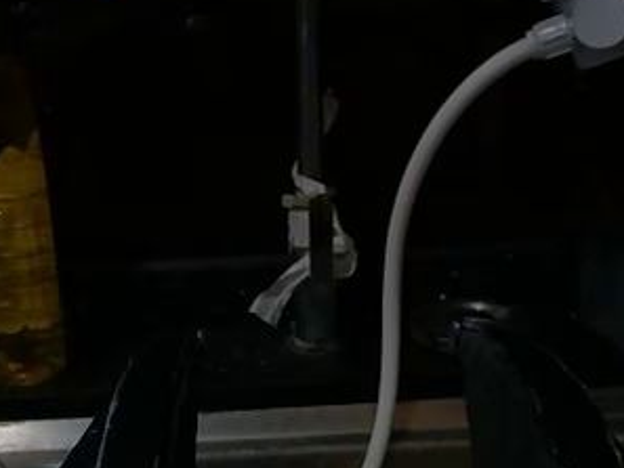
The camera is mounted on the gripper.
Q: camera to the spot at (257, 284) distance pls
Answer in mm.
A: Approximately 595 mm
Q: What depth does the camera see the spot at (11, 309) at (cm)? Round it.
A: Approximately 53 cm
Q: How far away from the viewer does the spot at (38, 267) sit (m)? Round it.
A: Approximately 0.52 m
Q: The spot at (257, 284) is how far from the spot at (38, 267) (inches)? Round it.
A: Approximately 6 in
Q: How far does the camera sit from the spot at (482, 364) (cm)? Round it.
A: Approximately 10 cm
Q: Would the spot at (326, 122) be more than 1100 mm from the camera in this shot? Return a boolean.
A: False
